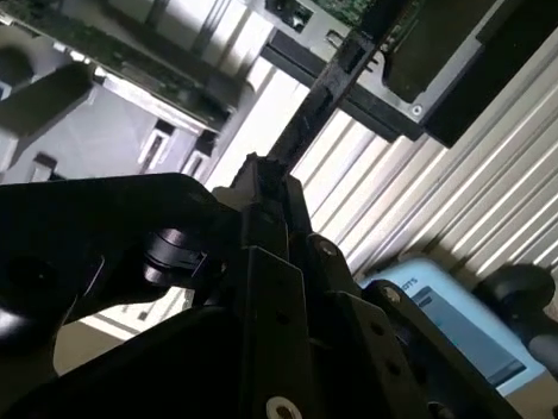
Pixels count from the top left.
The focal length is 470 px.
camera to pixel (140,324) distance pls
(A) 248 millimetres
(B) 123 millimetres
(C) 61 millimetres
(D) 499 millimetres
(D) 499 millimetres
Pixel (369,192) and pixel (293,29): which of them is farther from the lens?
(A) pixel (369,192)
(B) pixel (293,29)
(A) pixel (369,192)
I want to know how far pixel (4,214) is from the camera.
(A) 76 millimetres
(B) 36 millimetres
(A) 76 millimetres
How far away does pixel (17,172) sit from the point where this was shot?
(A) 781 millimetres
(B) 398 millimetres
(B) 398 millimetres
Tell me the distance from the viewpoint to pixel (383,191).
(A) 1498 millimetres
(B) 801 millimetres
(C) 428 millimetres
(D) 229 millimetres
(C) 428 millimetres
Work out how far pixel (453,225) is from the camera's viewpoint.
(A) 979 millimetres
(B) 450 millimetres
(B) 450 millimetres
